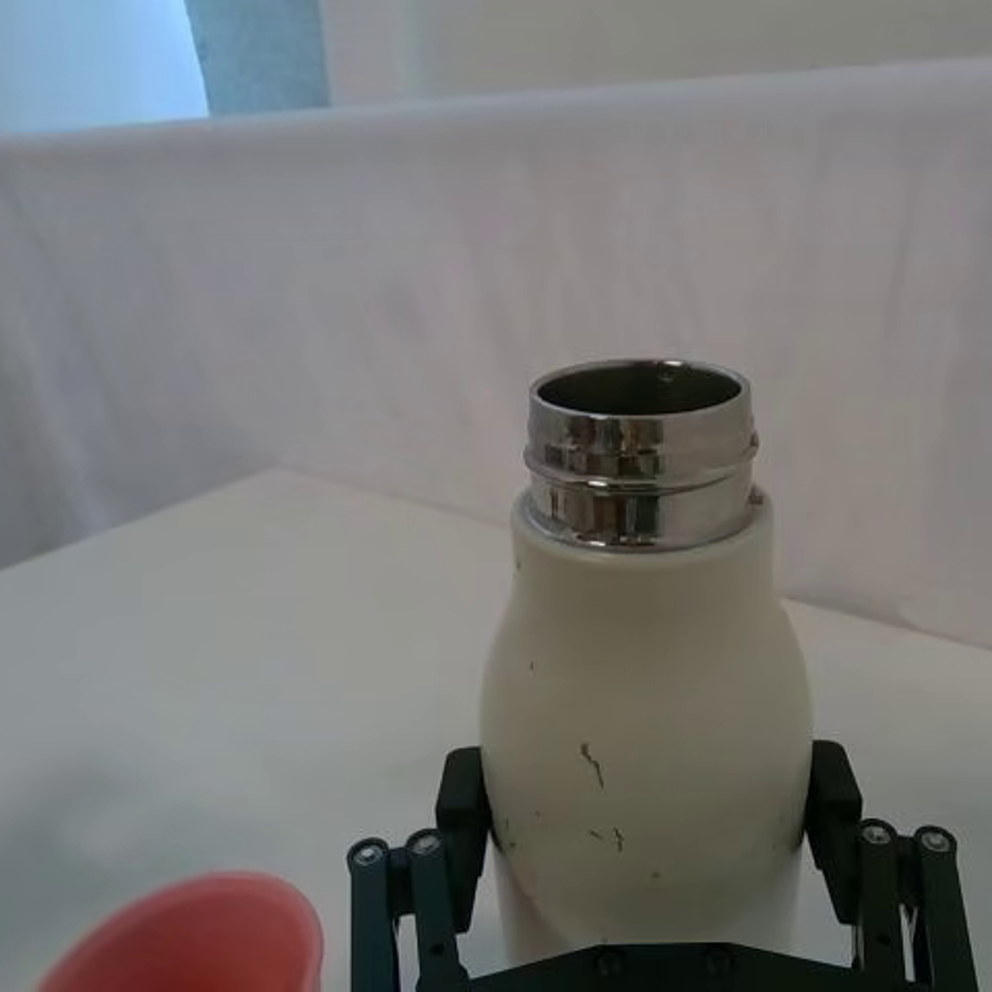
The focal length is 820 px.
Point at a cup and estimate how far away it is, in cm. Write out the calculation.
Position in the image: (228, 931)
Opposite edges: (94, 932), (321, 932)
Apparent size = 321 − 94 = 227 px
True size ≈ 5.9 cm
Depth = focal length × true size ÷ apparent size = 820 × 5.9 ÷ 227 = 21.3 cm
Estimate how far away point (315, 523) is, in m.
0.67
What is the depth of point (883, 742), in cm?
39.2
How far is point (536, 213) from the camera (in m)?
0.50
